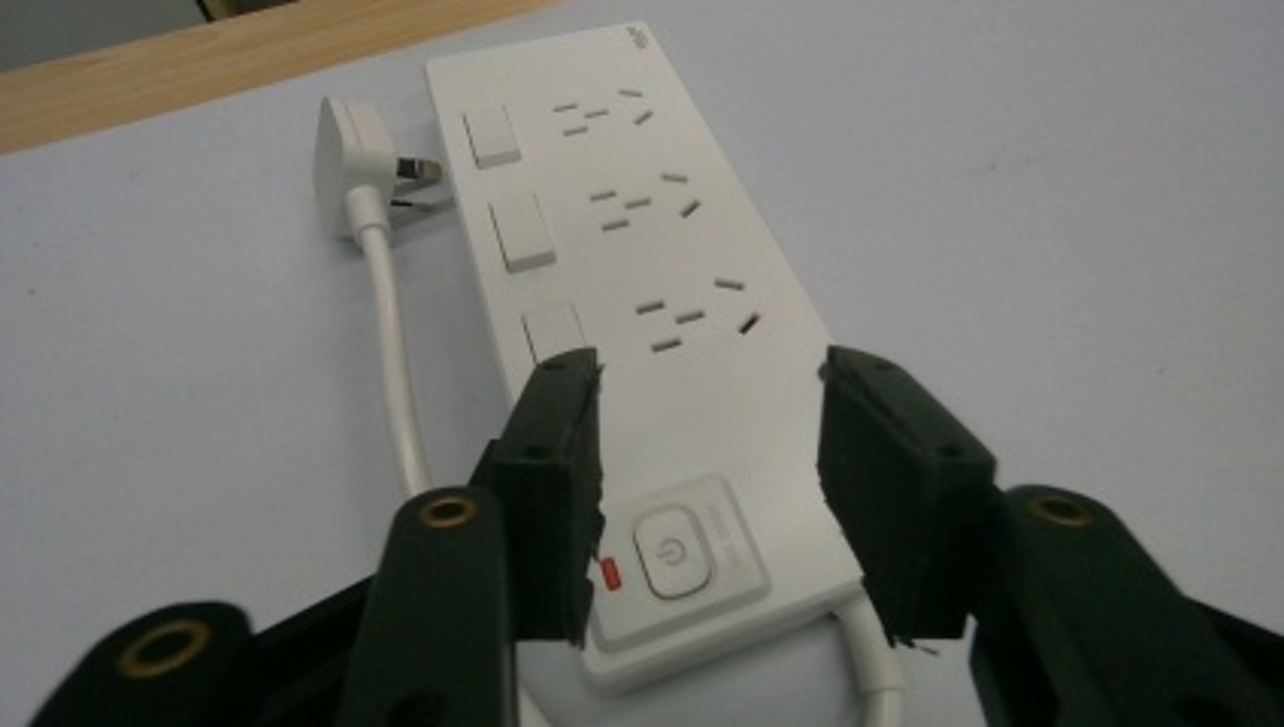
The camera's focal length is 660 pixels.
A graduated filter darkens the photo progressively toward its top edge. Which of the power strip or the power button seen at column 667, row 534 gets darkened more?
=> the power strip
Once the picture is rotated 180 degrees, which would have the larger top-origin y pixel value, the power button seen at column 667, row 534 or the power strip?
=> the power strip
